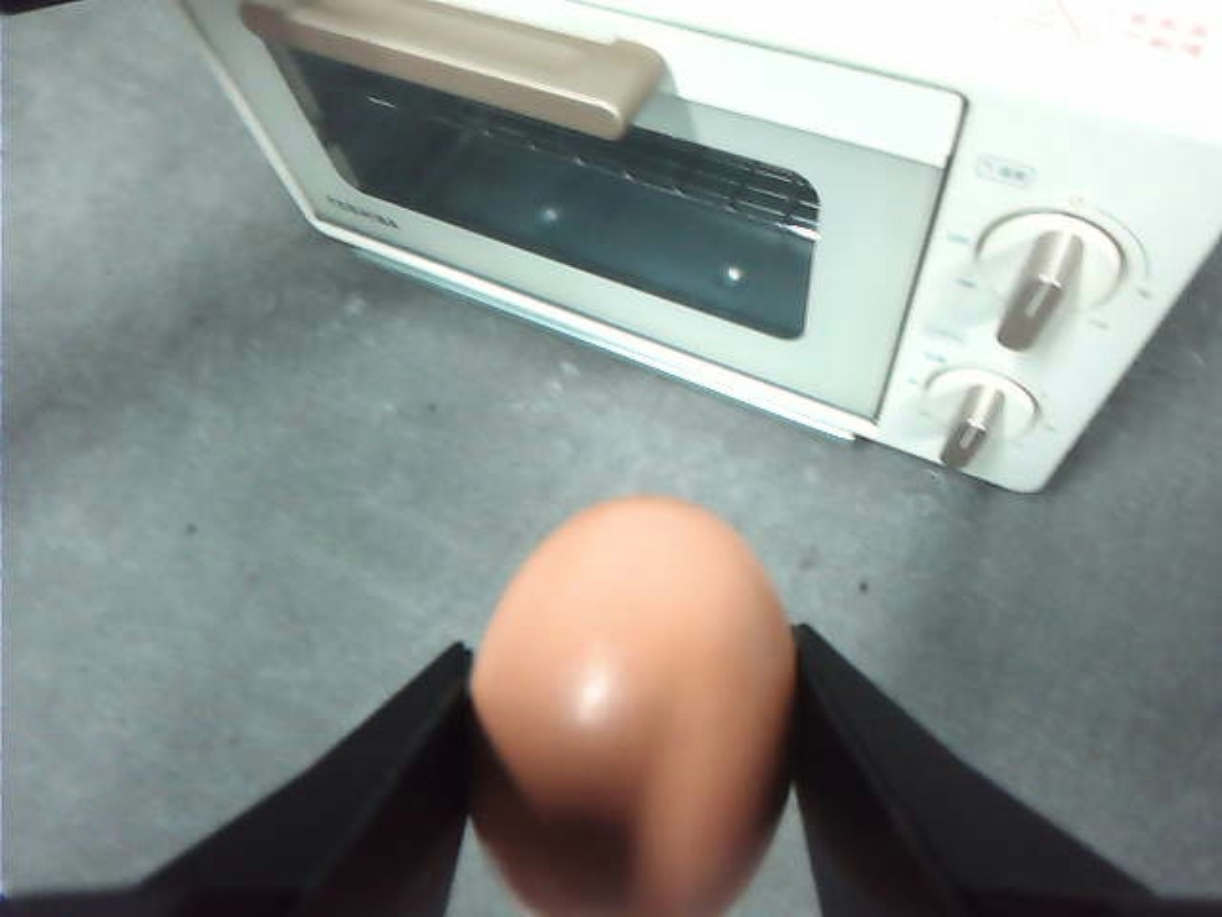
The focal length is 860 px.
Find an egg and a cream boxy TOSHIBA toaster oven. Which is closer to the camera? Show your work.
Egg: at (634, 669), depth ≈ 9.3 cm
Cream boxy TOSHIBA toaster oven: at (902, 224), depth ≈ 24.8 cm
Comparison: 9.3 < 24.8
Closer: egg
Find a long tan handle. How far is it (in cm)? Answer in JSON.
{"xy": [579, 85], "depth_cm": 23.0}
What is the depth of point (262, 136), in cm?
38.7
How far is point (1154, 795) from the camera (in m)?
0.307
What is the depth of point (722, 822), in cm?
9.3
